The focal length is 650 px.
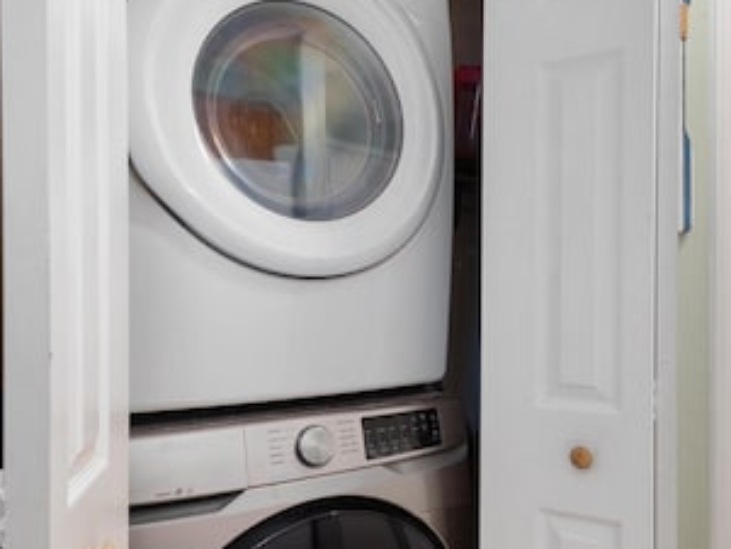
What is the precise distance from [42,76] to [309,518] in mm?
704

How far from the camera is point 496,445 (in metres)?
1.10

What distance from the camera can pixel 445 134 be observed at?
1156 millimetres

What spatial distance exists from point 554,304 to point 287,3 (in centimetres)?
63

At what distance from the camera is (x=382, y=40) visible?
110 centimetres

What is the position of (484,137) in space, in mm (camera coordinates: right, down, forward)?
(219, -239, 1142)

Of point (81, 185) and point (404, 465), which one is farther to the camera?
point (404, 465)

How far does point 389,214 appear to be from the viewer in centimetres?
107

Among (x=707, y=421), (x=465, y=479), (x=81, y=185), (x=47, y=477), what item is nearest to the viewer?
(x=47, y=477)

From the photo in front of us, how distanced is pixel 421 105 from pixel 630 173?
37 cm

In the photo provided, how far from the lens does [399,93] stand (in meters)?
1.11

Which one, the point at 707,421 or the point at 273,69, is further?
the point at 707,421

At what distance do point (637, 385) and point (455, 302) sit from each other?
2.04ft

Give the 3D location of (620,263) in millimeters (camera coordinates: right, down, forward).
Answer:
(410, -15, 985)

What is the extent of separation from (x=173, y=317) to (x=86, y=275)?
0.27 m

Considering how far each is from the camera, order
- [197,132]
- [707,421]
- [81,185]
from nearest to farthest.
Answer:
[81,185] < [197,132] < [707,421]

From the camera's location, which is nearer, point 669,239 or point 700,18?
point 669,239

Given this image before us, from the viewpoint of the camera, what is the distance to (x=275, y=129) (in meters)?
1.03

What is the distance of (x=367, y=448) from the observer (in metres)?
1.03

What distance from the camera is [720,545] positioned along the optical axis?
1423 mm

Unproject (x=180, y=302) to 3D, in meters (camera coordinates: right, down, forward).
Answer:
(-0.24, 0.04, 0.91)

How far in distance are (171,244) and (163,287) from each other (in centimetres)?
6

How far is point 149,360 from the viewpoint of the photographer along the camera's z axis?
0.90 m
